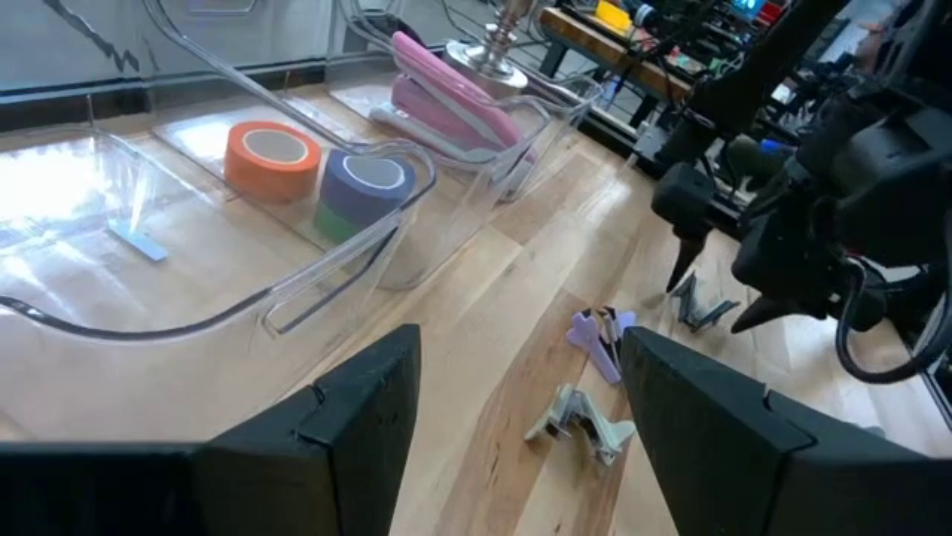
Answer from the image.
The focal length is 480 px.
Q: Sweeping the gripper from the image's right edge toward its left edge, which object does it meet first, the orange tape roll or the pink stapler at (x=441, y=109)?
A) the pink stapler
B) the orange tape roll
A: A
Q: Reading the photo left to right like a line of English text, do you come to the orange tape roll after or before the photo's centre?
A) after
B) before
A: B
